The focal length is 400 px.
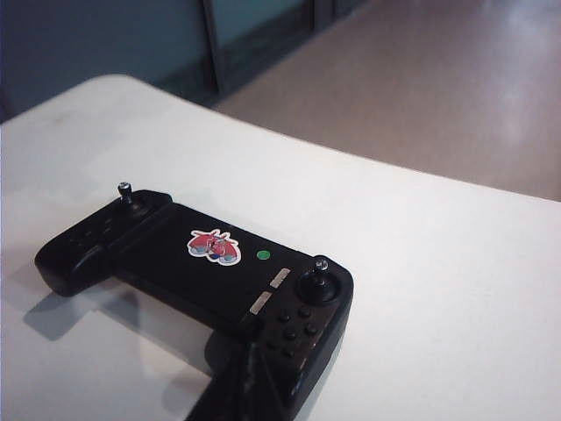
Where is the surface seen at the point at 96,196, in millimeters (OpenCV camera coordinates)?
(-186, -13, 395)

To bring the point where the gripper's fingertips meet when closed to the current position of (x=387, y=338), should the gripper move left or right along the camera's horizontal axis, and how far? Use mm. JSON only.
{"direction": "right", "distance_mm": 78}

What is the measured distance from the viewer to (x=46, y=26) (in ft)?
4.157

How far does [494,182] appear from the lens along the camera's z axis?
1.496m

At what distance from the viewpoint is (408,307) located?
28.7cm

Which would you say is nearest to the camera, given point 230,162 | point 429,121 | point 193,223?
point 193,223

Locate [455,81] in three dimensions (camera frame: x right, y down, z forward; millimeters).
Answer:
(887, -669, 2093)

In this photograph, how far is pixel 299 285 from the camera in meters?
0.259

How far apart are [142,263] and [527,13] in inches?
130.55

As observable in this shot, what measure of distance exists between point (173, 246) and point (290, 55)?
2.344 m

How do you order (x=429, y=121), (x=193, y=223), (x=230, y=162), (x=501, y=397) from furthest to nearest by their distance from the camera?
1. (x=429, y=121)
2. (x=230, y=162)
3. (x=193, y=223)
4. (x=501, y=397)

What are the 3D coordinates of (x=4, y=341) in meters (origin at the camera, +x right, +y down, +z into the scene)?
(-0.198, 0.093, 0.281)

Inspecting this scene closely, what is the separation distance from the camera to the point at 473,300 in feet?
0.948

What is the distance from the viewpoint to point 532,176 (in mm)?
1510

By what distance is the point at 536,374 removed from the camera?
0.247m

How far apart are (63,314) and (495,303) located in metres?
0.315

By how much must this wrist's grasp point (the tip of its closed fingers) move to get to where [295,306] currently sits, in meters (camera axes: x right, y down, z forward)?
(0.015, 0.023, 0.150)

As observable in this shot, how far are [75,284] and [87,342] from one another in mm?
41

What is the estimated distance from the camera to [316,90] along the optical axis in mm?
2098

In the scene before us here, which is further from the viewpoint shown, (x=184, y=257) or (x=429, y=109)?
(x=429, y=109)

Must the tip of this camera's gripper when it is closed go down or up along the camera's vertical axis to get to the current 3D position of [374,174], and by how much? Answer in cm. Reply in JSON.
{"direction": "up", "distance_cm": 7.2}

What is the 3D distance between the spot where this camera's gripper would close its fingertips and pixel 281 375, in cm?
12.8

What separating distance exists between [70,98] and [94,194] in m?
0.232

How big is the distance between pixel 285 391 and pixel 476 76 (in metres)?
2.295

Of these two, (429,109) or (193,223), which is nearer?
(193,223)

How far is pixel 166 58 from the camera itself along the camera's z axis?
169.8 centimetres
